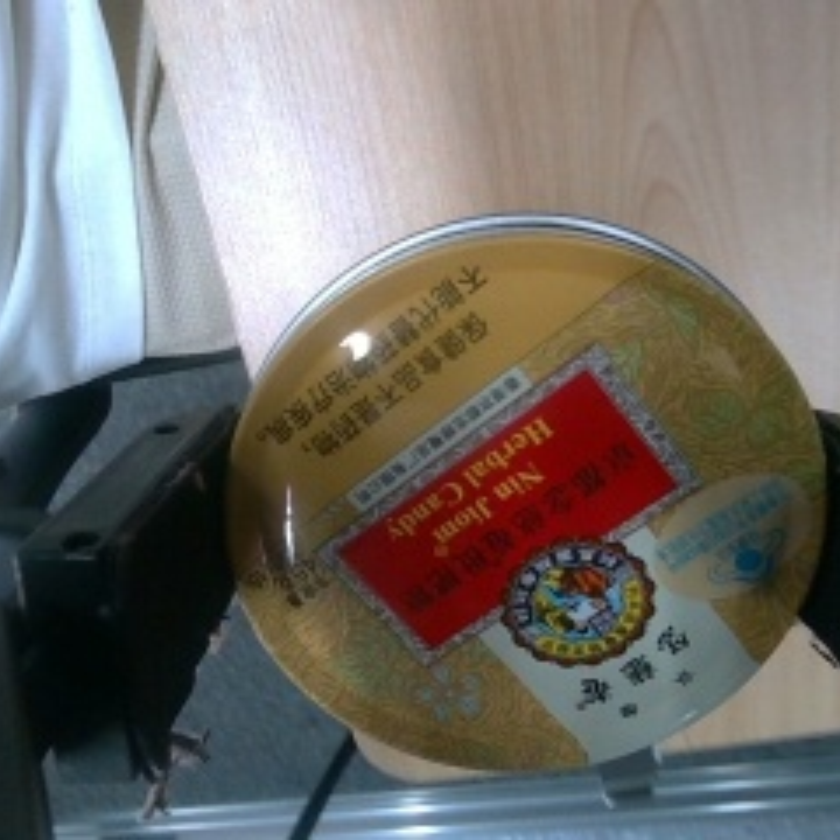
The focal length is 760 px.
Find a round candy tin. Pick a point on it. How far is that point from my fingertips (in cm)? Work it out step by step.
Where the fingertips would meet: at (496, 463), depth ≈ 11.2 cm
Round candy tin: at (526, 456), depth ≈ 8.1 cm
Ahead = object depth − fingertip depth = 8.1 − 11.2 = -3.1 cm
Right of the fingertips ≈ 0.1 cm
Down from the fingertips ≈ -0.3 cm
Straight-line distance = √(ahead² + right² + down²) = √((-3.1)² + 0.1² + (-0.3)²) = 3.1 cm
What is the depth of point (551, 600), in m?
0.085
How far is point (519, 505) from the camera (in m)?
0.082
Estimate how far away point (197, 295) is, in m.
0.281
